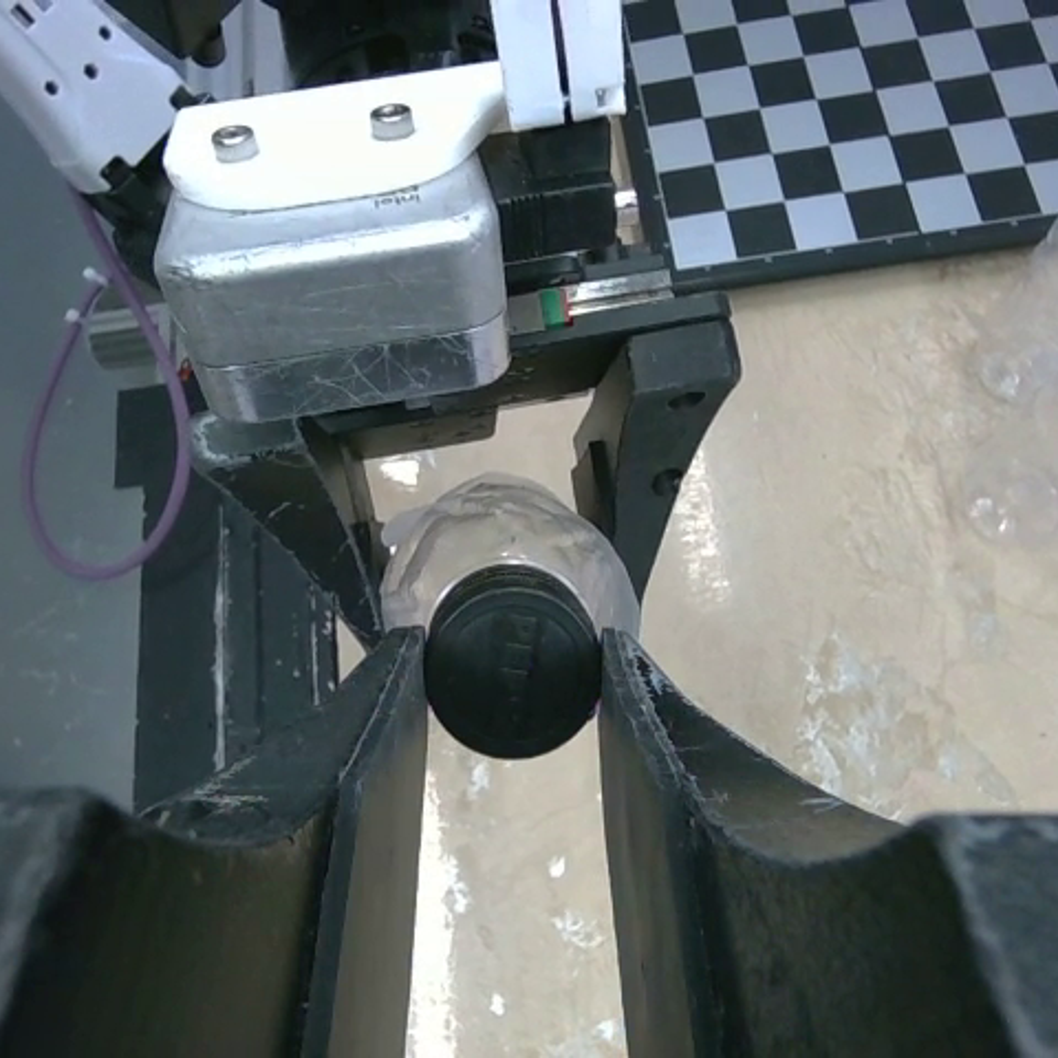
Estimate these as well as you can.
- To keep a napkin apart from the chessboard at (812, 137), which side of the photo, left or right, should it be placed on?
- left
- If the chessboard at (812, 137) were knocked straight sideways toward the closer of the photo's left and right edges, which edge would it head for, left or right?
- right
